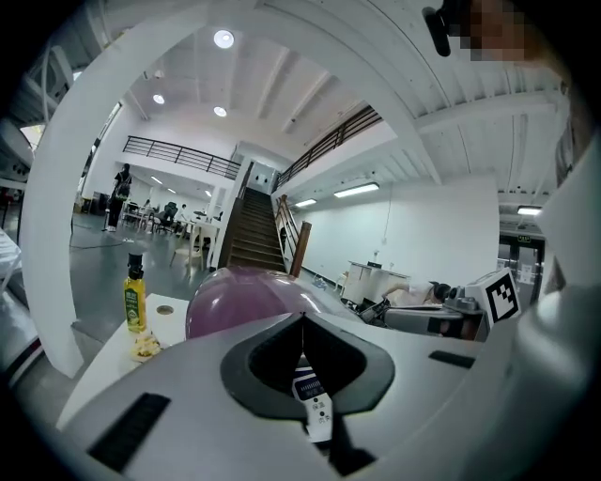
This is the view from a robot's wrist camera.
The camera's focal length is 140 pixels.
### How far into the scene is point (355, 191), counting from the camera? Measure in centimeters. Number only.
281.3

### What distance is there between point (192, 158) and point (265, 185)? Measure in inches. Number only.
157.1

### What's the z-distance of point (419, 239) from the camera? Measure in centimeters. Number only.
204.6

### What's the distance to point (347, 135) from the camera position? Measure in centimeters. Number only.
245.8

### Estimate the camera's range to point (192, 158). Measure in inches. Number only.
182.0

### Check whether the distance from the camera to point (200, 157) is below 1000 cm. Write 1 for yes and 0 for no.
1

